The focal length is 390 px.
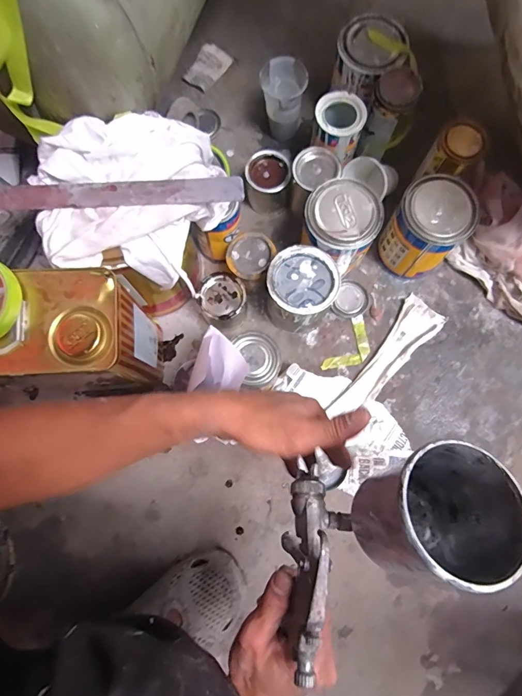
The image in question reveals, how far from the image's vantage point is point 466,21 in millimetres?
763

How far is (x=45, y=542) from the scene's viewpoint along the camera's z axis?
0.582 m

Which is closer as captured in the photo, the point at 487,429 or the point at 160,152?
the point at 160,152

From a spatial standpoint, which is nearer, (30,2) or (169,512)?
(30,2)

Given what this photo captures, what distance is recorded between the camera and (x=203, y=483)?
0.596 metres

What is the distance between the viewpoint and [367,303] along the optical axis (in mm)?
652

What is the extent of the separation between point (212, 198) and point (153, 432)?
10.29 inches

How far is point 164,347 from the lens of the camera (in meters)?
0.639

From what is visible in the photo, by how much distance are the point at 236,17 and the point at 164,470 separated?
0.859 meters

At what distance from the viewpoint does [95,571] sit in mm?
576

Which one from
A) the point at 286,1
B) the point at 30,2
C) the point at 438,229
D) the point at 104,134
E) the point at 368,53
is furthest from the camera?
the point at 286,1

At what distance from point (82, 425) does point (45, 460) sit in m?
0.037

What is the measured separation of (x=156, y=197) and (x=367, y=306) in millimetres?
378

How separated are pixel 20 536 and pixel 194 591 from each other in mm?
276

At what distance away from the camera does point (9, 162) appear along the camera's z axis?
0.667 metres

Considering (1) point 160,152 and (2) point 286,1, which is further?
(2) point 286,1

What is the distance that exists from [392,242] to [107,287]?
1.393 ft

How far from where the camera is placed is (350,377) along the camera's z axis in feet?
2.061

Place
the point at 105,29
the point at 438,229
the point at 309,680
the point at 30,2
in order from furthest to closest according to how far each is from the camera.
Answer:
the point at 438,229 > the point at 105,29 > the point at 30,2 > the point at 309,680

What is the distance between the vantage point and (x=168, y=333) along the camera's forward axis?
2.103 feet

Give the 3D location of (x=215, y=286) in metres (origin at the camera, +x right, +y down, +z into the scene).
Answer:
(-0.069, -0.093, 0.598)

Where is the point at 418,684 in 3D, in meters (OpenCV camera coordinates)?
(0.217, 0.462, 0.540)

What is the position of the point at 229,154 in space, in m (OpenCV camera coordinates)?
(-0.058, -0.353, 0.717)
